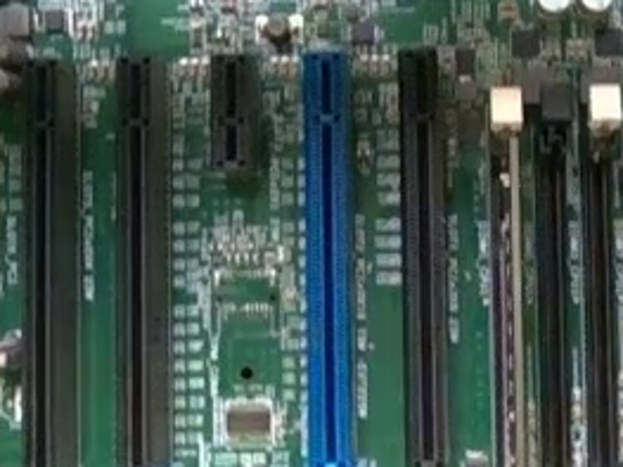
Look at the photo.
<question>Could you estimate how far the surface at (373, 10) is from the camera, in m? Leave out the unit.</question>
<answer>0.211</answer>
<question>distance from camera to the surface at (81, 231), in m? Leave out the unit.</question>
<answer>0.219</answer>
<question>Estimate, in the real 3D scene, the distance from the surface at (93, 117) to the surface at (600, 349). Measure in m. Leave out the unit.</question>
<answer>0.125</answer>
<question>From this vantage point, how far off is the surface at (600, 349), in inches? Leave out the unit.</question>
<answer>7.9</answer>
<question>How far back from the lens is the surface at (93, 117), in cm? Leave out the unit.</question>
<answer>21.9</answer>
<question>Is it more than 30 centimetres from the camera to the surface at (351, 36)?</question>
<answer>No</answer>
